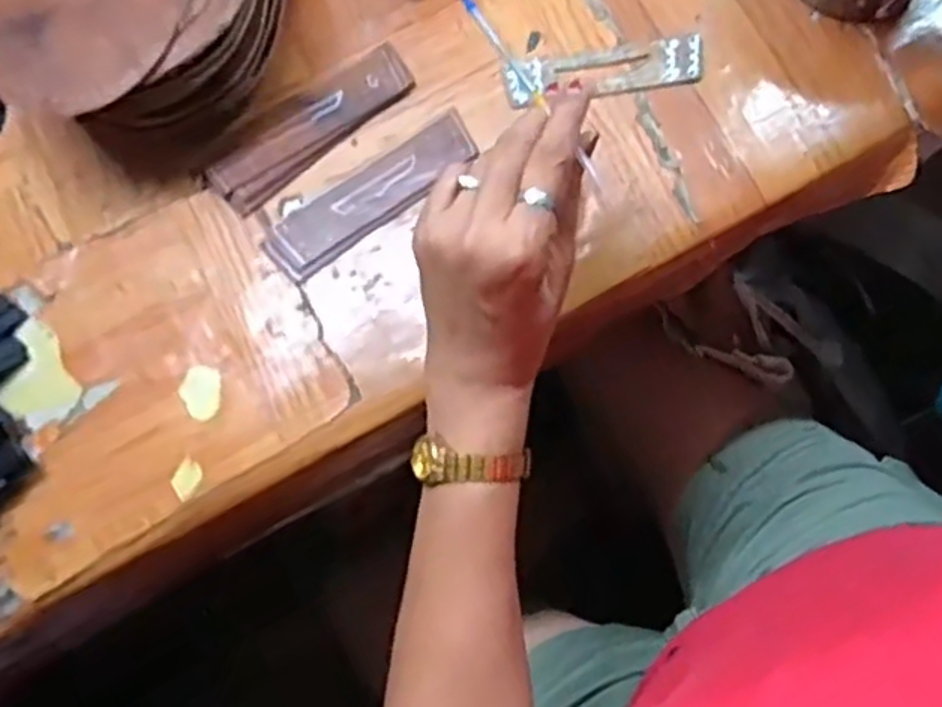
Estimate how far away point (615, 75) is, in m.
0.468
